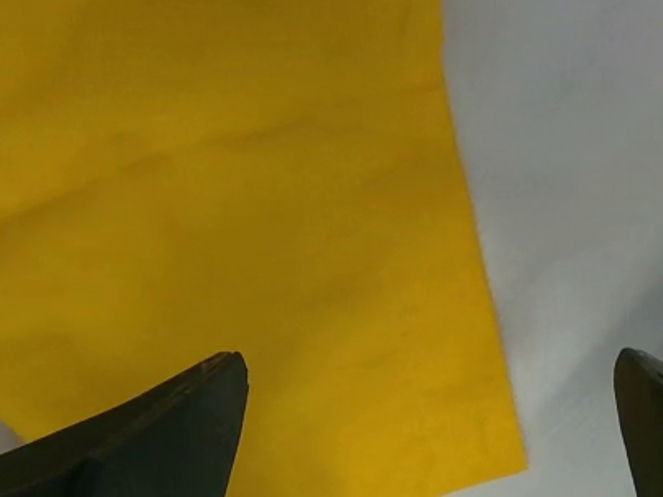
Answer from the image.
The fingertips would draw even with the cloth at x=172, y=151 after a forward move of 9.6cm.
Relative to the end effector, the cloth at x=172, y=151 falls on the left.
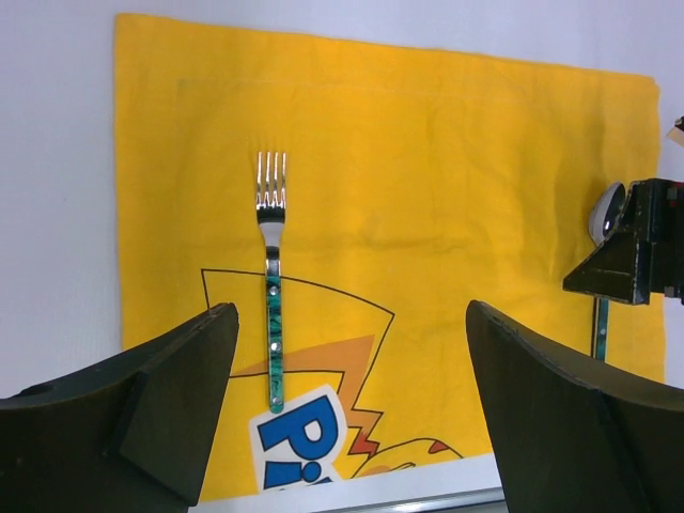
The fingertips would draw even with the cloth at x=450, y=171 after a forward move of 23.3cm.
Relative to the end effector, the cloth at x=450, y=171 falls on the right.
